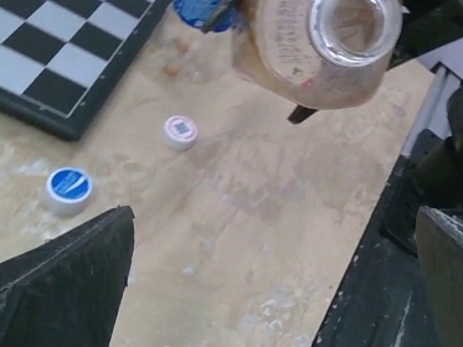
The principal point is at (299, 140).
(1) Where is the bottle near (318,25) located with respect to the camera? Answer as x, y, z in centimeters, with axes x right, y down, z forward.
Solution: (0.7, -4.1, 17.4)
